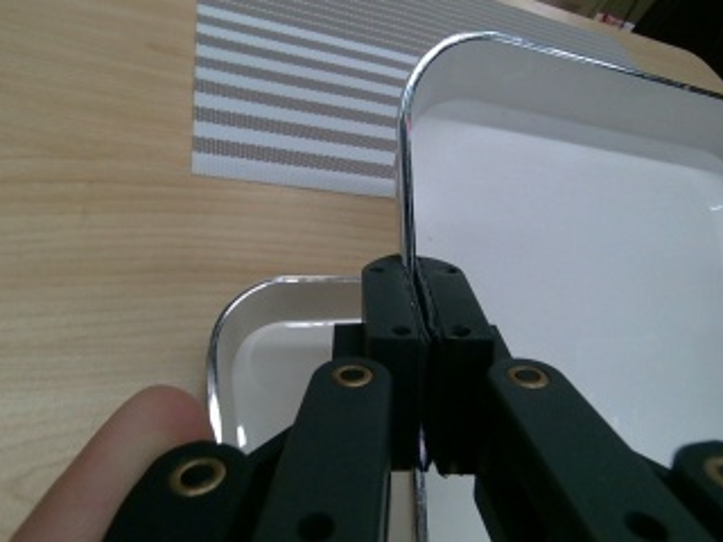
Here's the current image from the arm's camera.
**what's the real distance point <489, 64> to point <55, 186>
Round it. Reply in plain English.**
17 cm

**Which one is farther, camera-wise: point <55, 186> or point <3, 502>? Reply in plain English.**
Point <55, 186> is the farther one.

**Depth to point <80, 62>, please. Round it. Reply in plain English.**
About 24 cm from the camera.

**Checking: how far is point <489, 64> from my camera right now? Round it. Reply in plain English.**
Point <489, 64> sits about 14 cm away.

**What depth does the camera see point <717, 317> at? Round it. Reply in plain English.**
I'd estimate 17 cm.

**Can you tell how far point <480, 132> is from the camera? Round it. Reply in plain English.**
It's roughly 16 cm from the lens.

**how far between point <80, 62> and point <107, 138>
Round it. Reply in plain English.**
Approximately 5 cm.

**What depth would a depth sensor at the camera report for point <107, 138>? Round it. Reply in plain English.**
About 22 cm from the camera.

